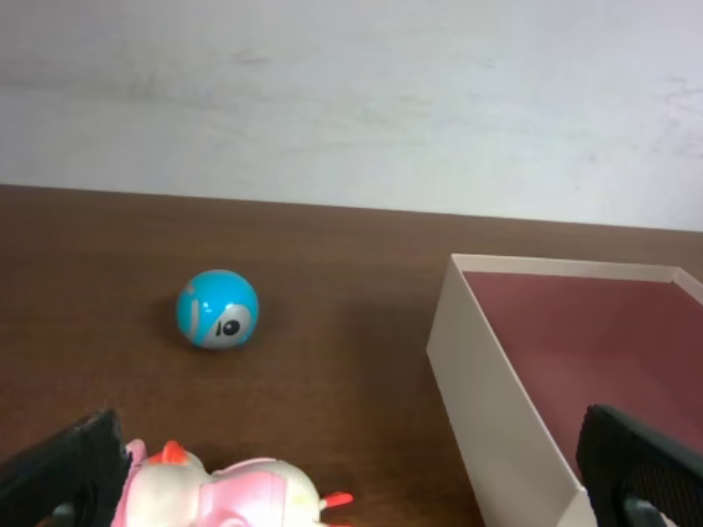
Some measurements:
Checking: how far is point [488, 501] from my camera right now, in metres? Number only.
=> 0.268
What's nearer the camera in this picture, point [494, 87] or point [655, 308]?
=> point [655, 308]
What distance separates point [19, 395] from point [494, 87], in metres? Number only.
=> 0.557
